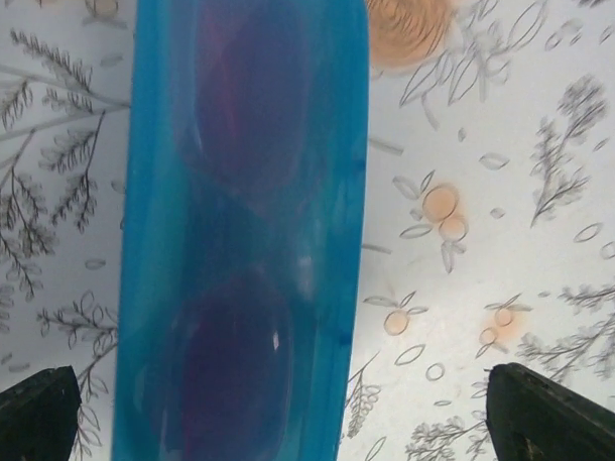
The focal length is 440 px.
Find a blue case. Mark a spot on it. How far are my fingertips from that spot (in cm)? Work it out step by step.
Where the fingertips would meet: at (280, 389), depth ≈ 9.5 cm
Blue case: at (250, 114), depth ≈ 13.4 cm
Forward = object depth - fingertip depth = 13.4 - 9.5 = 3.9 cm
Right of the fingertips ≈ -0.8 cm
Down from the fingertips ≈ -7.0 cm
Straight-line distance = sqrt(forward^2 + right^2 + down^2) = sqrt(3.9^2 + (-0.8)^2 + (-7.0)^2) = 8.1 cm
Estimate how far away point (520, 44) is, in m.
0.148
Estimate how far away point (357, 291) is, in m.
0.143
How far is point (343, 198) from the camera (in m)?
0.140
